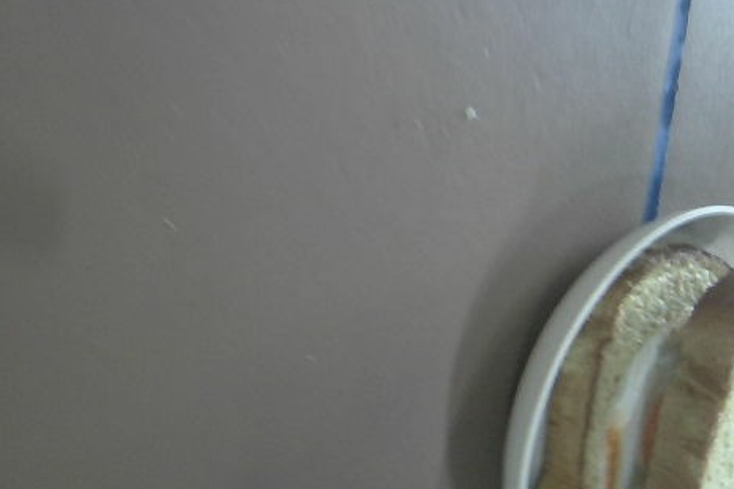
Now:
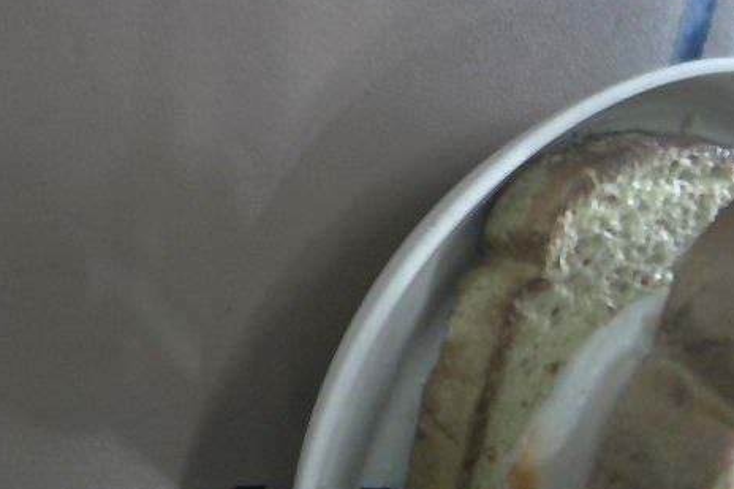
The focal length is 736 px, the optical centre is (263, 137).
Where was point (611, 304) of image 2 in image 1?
[640, 341]
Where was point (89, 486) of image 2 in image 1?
[406, 481]
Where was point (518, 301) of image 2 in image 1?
[601, 351]
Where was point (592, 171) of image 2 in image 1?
[629, 281]
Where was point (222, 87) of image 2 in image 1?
[456, 268]
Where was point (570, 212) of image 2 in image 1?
[621, 303]
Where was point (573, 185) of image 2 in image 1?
[621, 290]
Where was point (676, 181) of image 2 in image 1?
[666, 277]
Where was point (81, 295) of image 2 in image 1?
[402, 386]
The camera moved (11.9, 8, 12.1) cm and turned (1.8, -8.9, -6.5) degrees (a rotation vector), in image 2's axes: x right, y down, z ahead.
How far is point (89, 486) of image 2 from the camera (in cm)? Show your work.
In image 1: (406, 481)
Lens distortion: small
Without the rotation = (406, 481) rotated by (-1.8, 8.9, 6.5) degrees = (488, 546)
Shift in x = 488 − 89 = 399 px
Pixels from centre = 488 − 263 = 225 px
Depth = (focal length × move right − pixels from centre × move ahead) / shift = (736 × 11.9 − 225 × 12.1) / 399 = (8758.4 − 2722.5) / 399 = 6035.9 / 399 = 15.1 cm
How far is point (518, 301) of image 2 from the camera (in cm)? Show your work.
In image 1: (601, 351)
Lens distortion: small
Without the rotation = (601, 351) rotated by (-1.8, 8.9, 6.5) degrees = (724, 444)
Shift in x = 724 − 518 = 206 px
Pixels from centre = 724 − 263 = 461 px
Depth = (focal length × move right − pixels from centre × move ahead) / shift = (736 × 11.9 − 461 × 12.1) / 206 = (8758.4 − 5578.1) / 206 = 3180.3 / 206 = 15.4 cm
